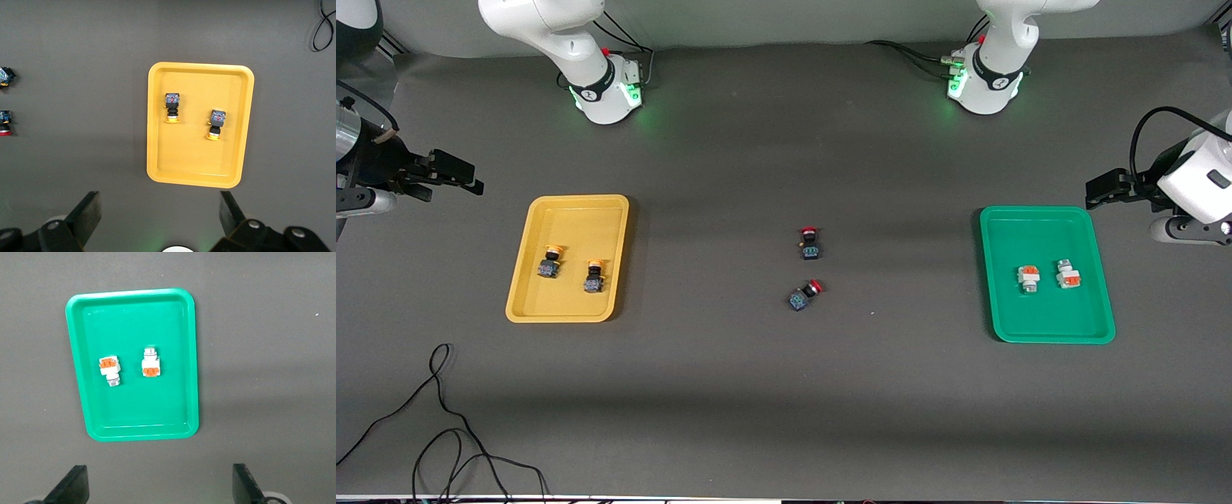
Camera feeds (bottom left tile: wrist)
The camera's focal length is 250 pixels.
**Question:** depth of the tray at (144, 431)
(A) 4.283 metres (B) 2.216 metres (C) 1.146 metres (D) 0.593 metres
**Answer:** (D) 0.593 metres

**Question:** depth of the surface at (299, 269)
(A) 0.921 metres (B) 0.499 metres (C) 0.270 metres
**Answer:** (B) 0.499 metres

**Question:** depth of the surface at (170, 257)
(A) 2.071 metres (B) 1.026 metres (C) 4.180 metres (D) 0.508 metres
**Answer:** (D) 0.508 metres

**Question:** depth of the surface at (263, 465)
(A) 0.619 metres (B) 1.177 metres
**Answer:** (A) 0.619 metres

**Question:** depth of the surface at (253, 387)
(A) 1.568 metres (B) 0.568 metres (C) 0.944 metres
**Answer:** (B) 0.568 metres

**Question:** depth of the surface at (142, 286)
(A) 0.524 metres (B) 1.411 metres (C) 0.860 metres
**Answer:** (A) 0.524 metres

